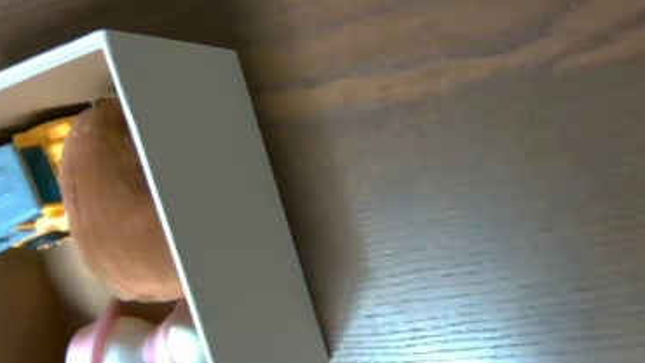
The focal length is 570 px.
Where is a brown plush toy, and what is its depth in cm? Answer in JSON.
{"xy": [105, 192], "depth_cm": 25.2}
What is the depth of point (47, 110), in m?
0.308
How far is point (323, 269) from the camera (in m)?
0.324
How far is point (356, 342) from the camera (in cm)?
32.6
